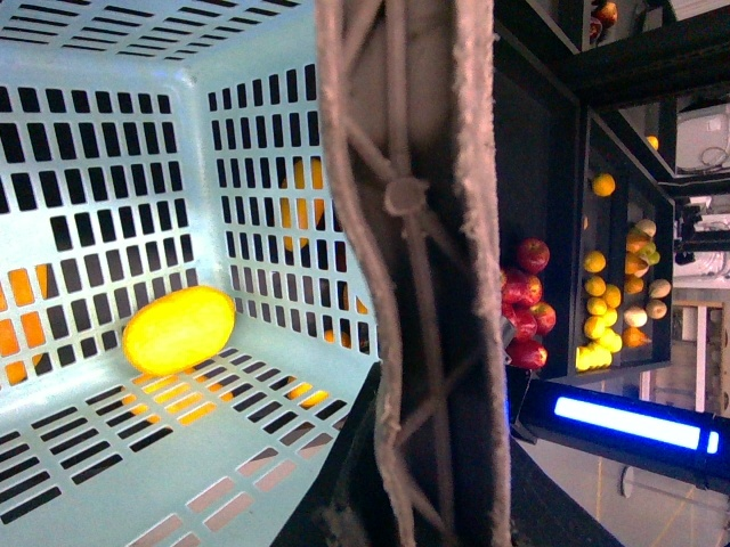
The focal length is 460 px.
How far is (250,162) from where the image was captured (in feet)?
0.984

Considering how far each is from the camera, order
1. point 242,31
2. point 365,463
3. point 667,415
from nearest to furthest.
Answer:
1. point 365,463
2. point 242,31
3. point 667,415

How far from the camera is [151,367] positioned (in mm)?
293

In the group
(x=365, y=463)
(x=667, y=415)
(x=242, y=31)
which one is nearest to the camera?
(x=365, y=463)

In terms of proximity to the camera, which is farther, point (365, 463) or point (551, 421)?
point (551, 421)

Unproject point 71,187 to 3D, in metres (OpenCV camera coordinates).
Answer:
(-0.172, -0.054, 0.265)

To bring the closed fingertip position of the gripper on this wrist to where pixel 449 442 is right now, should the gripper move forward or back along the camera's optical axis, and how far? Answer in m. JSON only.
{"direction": "back", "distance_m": 0.047}

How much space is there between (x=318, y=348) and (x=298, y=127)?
0.142 metres

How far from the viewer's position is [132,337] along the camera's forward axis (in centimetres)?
28.9

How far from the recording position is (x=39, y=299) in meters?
0.264

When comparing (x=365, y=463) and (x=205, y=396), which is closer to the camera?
(x=365, y=463)

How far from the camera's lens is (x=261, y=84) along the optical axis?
10.63 inches

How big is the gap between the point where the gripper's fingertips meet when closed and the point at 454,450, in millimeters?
47

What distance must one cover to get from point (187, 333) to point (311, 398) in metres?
0.095

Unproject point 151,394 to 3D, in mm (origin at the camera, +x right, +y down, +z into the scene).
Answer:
(-137, 74, 289)

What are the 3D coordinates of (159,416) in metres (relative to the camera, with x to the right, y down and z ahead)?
(-0.123, 0.082, 0.269)

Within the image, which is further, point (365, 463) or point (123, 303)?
point (123, 303)

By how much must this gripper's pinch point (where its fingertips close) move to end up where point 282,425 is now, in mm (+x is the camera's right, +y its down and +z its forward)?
(-56, 63, 159)

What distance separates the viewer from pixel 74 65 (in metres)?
0.254

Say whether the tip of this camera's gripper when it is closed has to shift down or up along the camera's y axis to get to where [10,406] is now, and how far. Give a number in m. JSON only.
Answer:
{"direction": "down", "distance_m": 0.052}

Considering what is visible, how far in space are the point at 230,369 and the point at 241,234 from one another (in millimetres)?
95

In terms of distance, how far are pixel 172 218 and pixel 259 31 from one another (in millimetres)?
139

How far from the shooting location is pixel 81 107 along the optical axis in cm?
26.1

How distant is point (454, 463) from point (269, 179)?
0.262 metres

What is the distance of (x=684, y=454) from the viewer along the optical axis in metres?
0.322

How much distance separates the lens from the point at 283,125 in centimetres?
27.1

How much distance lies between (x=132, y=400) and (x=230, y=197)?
5.77 inches
